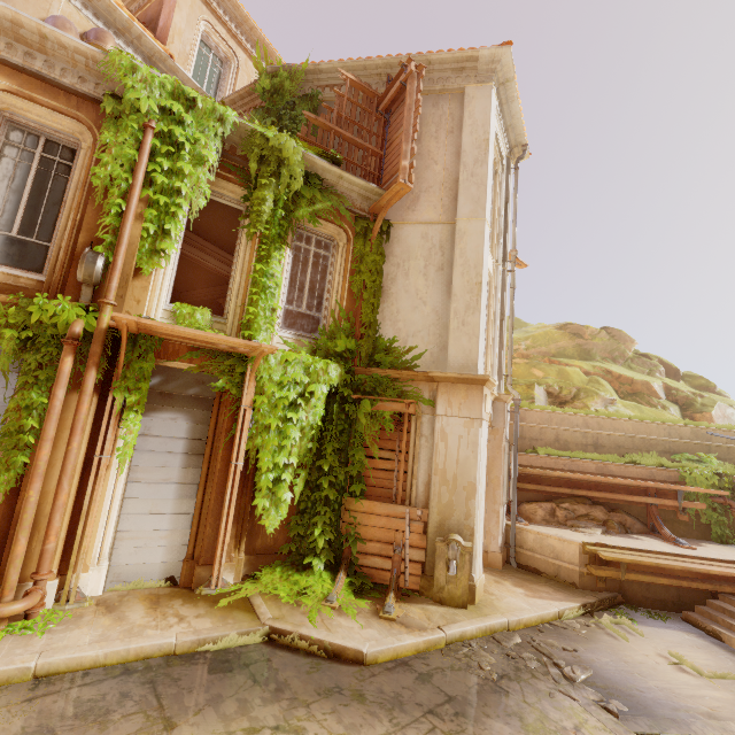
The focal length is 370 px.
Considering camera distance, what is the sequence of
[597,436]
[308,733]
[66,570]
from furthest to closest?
[597,436], [66,570], [308,733]

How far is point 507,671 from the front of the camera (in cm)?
543

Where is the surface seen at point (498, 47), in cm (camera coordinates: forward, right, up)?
(912, 327, 794)

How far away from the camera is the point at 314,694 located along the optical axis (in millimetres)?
4543

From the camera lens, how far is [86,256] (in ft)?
19.1

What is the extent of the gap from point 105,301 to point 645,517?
14.8 meters

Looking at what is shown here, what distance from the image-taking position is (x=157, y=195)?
667 cm

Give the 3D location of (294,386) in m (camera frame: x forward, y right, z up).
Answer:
(7.71, -1.53, -0.40)

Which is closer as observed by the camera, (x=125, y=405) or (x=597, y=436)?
(x=125, y=405)

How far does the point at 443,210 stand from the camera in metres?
9.25

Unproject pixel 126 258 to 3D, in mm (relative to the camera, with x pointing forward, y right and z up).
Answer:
(6383, -4179, 1885)

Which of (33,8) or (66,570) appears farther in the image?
(33,8)

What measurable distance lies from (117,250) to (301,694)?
7.00 meters

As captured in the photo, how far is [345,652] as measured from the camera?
5273mm

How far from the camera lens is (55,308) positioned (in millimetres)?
5730

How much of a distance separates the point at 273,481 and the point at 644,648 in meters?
7.42

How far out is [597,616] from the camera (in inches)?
305

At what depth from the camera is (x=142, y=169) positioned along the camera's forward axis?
6.43 meters

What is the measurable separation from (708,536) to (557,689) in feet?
30.4

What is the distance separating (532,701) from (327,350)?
22.0 ft

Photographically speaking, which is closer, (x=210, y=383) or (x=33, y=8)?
(x=210, y=383)

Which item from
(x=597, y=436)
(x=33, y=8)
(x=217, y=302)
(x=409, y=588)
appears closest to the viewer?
(x=409, y=588)

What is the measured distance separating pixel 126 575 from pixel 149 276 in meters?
5.33
